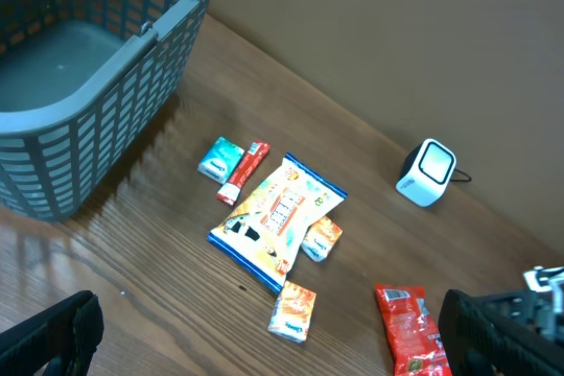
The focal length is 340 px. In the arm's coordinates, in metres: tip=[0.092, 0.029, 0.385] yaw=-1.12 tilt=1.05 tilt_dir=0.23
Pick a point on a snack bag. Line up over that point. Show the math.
Snack bag: pixel (260, 234)
Going straight down, the gripper lands at: (149, 372)
Gap right in the picture ≈ 0.131 m
Gap up in the picture ≈ 0.197 m
Picture right, in the arm's axes = (cos(yaw), sin(yaw)) = (cos(-1.12), sin(-1.12)) = (0.436, -0.900)
Picture up, in the arm's axes = (-sin(yaw), cos(yaw)) = (0.900, 0.436)
Move = gap right × picture right + gap up × picture up = 0.131 × (0.436, -0.900) + 0.197 × (0.900, 0.436) = (0.234, -0.032) m
Goal = tip + move = (0.092, 0.029) + (0.234, -0.032) = (0.326, -0.003) m
Length of the move = √(0.234² + (-0.032)²) = 0.236 m
Already lined up (within 0.02 m)? 0.236 ≥ 0.02, so no
